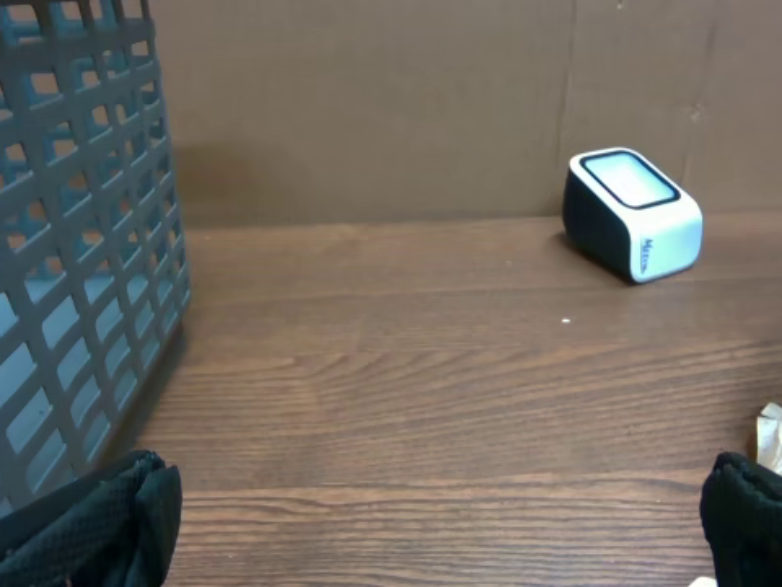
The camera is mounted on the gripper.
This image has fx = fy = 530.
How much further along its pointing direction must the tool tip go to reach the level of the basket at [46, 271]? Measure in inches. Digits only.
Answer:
5.4
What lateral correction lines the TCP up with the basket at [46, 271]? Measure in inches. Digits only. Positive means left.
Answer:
6.4
